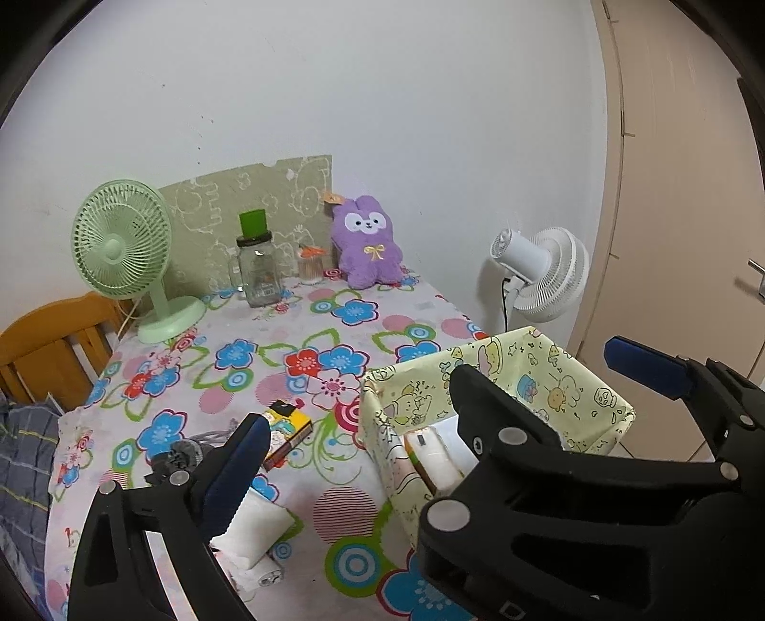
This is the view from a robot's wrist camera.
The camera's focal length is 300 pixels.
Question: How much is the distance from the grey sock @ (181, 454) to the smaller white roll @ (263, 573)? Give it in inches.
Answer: Best guess: 5.1 in.

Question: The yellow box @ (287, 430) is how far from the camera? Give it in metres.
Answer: I'd say 0.274 m.

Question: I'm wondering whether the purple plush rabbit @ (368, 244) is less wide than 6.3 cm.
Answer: No

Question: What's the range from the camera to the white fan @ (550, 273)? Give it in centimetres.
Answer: The white fan @ (550, 273) sits about 68.7 cm away.

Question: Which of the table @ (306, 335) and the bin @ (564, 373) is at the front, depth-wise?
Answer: Closer: the bin

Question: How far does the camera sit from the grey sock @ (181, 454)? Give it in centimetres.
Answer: I'd say 20.7 cm.

